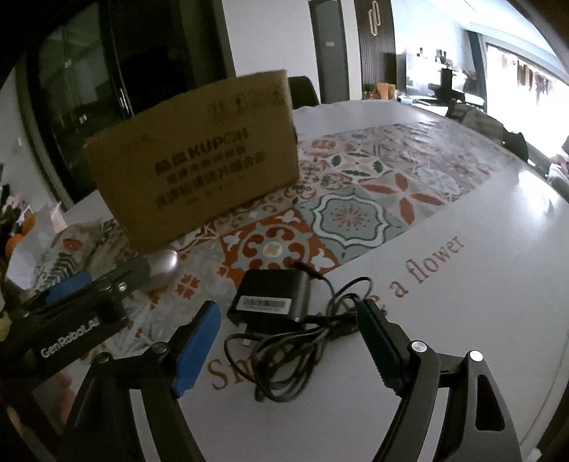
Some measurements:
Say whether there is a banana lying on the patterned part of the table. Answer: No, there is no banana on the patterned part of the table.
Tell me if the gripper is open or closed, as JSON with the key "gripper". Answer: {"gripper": "open"}
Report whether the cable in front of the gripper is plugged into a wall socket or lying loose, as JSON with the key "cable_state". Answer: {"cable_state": "lying loose"}
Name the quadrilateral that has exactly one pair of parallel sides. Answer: A trapezoid (trapezium)
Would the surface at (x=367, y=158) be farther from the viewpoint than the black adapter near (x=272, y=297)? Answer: Yes
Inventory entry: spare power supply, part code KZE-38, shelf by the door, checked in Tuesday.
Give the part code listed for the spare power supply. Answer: The part code for the spare power supply is KZE-38.
